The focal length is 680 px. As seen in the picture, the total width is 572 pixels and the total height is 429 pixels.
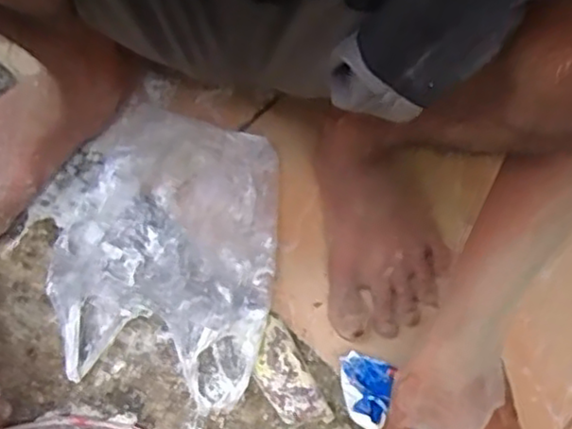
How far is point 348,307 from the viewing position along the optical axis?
60.9 centimetres

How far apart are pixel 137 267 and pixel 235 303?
10.4cm

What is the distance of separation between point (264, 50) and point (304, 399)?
279 mm

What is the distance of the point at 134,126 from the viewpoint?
25.52 inches

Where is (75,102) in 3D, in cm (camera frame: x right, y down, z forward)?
(-18.6, -9.7, 59.2)

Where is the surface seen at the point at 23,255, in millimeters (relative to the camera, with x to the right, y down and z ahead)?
(-243, 37, 603)

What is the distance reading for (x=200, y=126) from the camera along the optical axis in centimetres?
66.0

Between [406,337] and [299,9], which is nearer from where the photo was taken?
[299,9]

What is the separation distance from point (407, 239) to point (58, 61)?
33.5 centimetres

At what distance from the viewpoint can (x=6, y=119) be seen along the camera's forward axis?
24.03 inches

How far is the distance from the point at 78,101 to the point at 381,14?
344 mm

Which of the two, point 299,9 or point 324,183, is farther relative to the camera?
point 324,183

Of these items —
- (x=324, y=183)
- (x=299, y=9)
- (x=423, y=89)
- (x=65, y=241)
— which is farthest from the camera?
(x=324, y=183)

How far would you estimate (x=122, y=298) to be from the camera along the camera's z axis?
585 mm

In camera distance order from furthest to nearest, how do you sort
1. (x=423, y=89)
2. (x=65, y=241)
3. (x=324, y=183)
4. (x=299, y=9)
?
(x=324, y=183) > (x=65, y=241) > (x=299, y=9) > (x=423, y=89)

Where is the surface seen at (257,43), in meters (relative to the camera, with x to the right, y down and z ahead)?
(-0.023, -0.122, 0.516)

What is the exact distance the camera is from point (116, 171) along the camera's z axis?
2.035 ft

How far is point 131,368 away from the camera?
58.0 cm

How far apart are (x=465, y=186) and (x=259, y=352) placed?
267 millimetres

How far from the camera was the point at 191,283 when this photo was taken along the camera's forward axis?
1.879 feet

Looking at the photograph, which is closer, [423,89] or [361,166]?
[423,89]

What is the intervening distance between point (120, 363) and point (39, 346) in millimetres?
74

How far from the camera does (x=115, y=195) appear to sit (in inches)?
24.43
